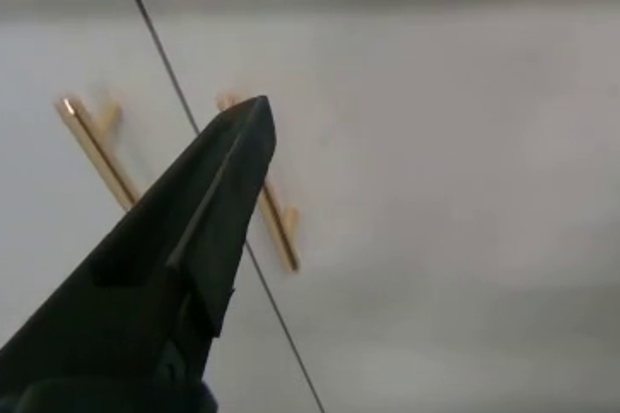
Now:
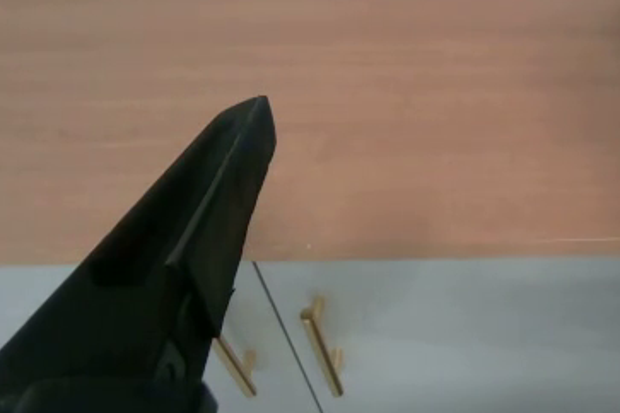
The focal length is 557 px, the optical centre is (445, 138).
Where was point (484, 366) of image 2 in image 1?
[502, 231]
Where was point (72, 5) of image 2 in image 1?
out of view
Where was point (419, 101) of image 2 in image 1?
out of view
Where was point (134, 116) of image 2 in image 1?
out of view
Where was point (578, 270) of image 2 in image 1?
out of view
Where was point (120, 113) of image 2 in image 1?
out of view
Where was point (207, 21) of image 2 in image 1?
out of view
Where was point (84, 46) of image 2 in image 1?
out of view
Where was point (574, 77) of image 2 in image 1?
out of view
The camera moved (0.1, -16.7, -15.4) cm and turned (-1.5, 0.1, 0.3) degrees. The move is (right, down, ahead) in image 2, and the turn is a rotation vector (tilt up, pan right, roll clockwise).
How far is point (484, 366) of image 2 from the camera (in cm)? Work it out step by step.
Same point in image 1: (502, 231)
Lens distortion: small
With the camera's turn undone = (502, 231) rotated by (1.5, -0.1, -0.3) degrees = (501, 216)
Parallax in y = 216 - 366 = -150 px
Pixels from centre = 216 - 138 = 78 px
Depth = (focal length * move down - pixels from centre * move ahead) / parallax = (557 * (-16.7) - 78 * (-15.4)) / (-150) = (-9301.9 - (-1201.2)) / (-150) = -8100.7 / (-150) = 54.0 cm
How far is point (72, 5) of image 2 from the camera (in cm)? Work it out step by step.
Same point in image 1: out of view, so can't triangulate
Depth ≈ 59.1 cm
